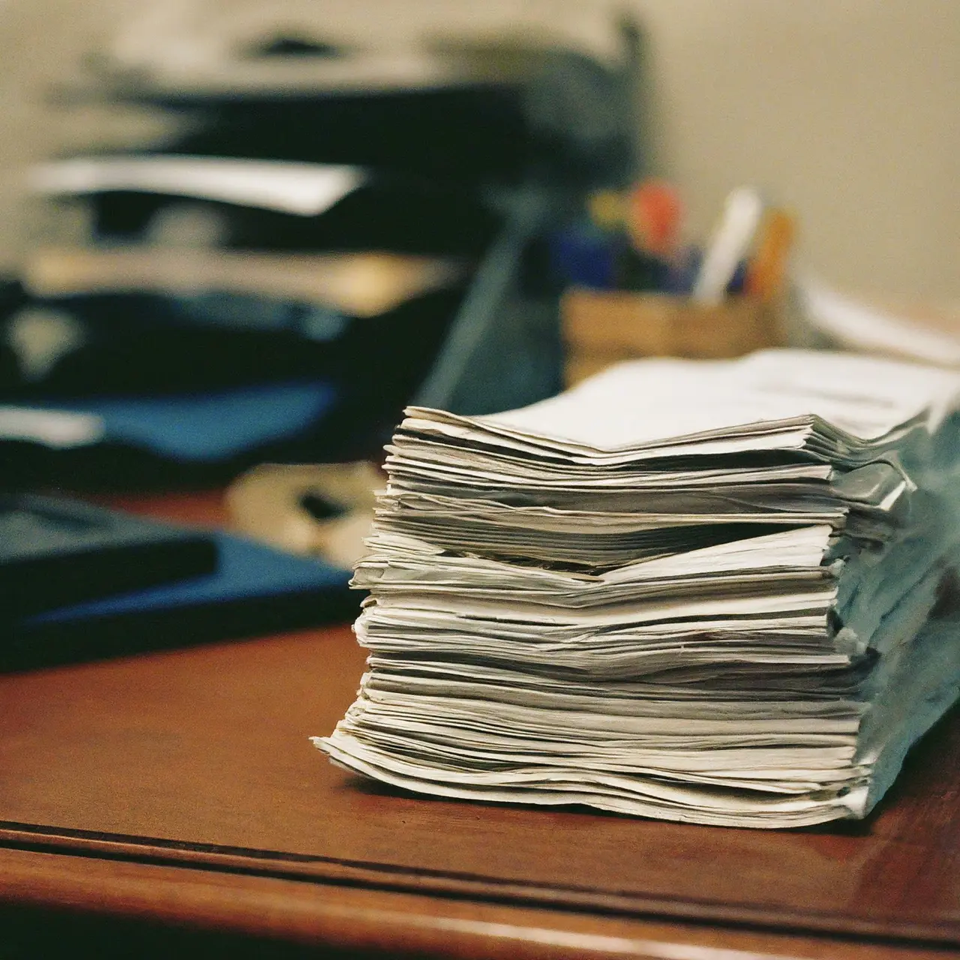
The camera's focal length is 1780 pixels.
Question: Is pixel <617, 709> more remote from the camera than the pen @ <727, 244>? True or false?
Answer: False.

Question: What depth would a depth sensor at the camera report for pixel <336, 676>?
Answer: Roughly 73.1 cm.

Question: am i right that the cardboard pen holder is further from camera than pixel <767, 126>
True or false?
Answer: False.

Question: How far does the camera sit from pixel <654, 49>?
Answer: Roughly 118.0 cm.

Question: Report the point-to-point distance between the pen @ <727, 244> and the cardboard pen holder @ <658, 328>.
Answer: Roughly 6.9 cm.

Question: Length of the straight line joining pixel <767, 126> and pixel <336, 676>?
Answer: Roughly 56.7 cm.

